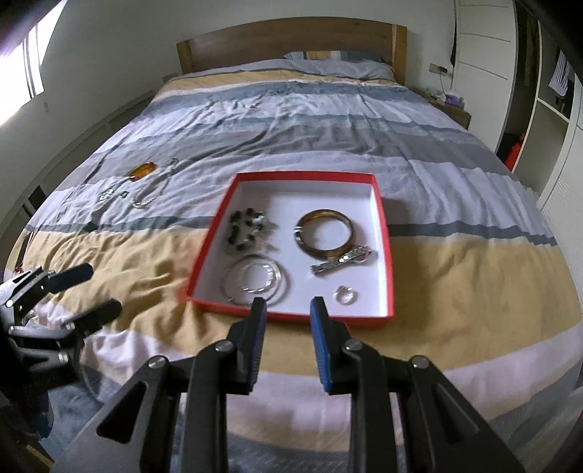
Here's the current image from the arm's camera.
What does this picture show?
A bed with striped bedding holds a red-rimmed white tray of bangles and other jewelry, with a few more small pieces lying on the bed and black gripper parts in the foreground.
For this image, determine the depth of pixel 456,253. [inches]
9.0 inches
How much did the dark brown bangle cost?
The photo can't tell its price.
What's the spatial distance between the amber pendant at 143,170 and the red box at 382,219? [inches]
21.2 inches
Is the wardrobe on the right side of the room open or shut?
The wardrobe is partly open, with some of its inside showing.
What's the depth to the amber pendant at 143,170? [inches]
17.8 inches
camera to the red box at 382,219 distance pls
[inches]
9.5 inches
